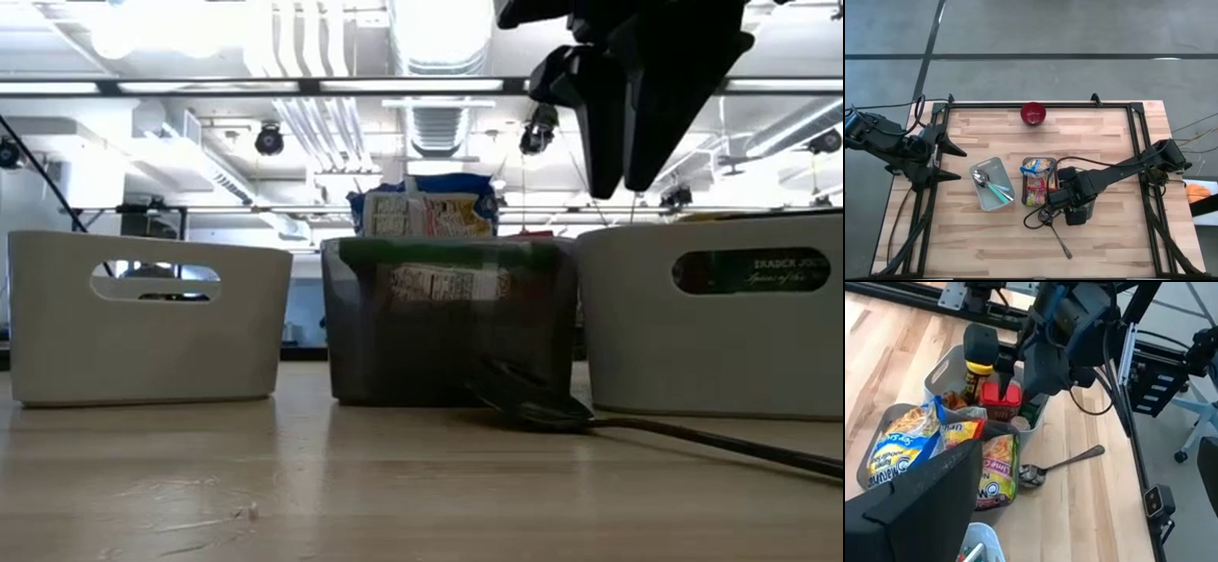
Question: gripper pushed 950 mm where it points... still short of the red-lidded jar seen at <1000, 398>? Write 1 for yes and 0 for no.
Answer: 0

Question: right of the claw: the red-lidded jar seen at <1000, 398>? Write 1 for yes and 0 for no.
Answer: 0

